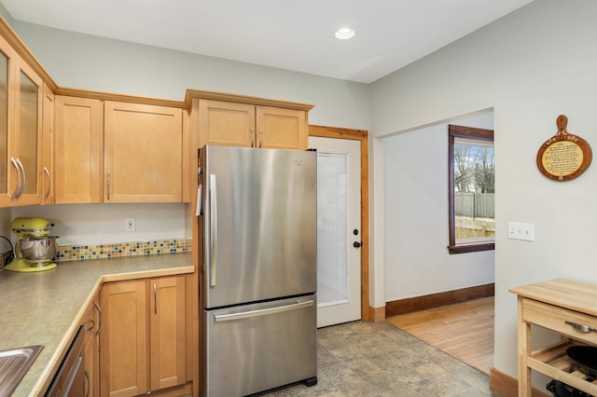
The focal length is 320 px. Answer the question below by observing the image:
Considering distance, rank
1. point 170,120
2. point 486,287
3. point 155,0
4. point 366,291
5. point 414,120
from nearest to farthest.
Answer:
1. point 155,0
2. point 170,120
3. point 414,120
4. point 366,291
5. point 486,287

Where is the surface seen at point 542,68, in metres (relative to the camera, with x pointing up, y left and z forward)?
(0.82, -1.54, 2.02)

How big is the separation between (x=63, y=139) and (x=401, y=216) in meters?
3.28

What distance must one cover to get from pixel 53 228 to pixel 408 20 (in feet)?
9.98

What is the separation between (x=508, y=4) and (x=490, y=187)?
306 cm

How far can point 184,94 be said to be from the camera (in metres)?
2.74

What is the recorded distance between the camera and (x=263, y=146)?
2418mm

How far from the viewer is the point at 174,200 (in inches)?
96.7

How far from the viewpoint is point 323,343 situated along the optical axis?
9.88 ft

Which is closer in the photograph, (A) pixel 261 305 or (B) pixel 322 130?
(A) pixel 261 305

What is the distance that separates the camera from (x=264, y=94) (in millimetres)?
3070

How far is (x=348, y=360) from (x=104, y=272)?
200 centimetres

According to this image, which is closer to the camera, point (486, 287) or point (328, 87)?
point (328, 87)

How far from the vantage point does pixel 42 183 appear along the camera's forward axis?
1977 millimetres

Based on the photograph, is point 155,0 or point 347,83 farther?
point 347,83

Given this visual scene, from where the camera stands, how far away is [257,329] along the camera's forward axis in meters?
2.19

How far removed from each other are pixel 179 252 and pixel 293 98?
1823 mm

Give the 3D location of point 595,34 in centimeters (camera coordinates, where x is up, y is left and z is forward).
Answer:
(92, -166, 178)

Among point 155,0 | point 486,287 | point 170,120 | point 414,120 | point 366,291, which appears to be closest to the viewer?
point 155,0

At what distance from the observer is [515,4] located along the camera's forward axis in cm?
209

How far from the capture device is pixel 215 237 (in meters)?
2.07

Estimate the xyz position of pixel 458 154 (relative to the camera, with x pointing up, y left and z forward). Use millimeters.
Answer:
(590, -2129, 4246)

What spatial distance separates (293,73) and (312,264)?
1943 millimetres
